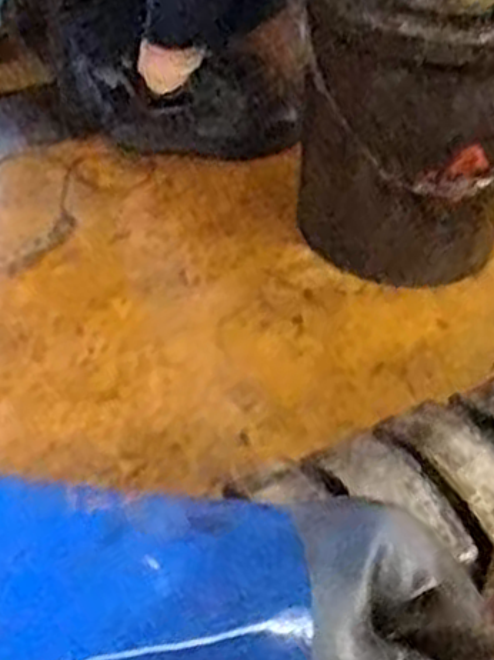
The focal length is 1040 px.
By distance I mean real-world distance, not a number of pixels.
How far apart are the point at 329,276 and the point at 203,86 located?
350 millimetres

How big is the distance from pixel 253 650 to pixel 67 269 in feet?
3.469

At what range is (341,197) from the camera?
1316 millimetres

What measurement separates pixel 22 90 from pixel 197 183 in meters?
0.370

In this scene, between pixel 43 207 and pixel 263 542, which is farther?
pixel 43 207

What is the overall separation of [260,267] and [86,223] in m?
0.246

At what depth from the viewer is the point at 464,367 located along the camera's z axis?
1.250 metres

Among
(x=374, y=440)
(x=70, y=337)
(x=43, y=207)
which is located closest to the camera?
(x=374, y=440)

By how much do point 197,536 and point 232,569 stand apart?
1.6 centimetres

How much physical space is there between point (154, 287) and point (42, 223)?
0.205 m

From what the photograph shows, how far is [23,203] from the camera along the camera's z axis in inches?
56.87

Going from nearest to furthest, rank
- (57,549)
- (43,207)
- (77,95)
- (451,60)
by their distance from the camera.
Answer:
(57,549)
(451,60)
(43,207)
(77,95)

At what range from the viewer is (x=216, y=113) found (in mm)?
1517

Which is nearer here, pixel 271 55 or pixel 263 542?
pixel 263 542

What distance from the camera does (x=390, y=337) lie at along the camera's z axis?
127.3 centimetres

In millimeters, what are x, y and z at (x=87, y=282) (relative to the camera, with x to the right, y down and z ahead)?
(-198, -57, 1324)

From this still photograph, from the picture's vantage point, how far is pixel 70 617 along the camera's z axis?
30.5cm

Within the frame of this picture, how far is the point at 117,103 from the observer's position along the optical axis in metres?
1.569

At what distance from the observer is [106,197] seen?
4.826 ft

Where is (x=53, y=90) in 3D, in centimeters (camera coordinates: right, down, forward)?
(-29.6, -36.2, 167.2)

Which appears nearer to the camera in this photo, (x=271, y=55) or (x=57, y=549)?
(x=57, y=549)

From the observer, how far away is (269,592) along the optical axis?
330mm

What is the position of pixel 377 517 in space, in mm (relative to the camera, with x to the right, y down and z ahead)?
(45, 64, 350)
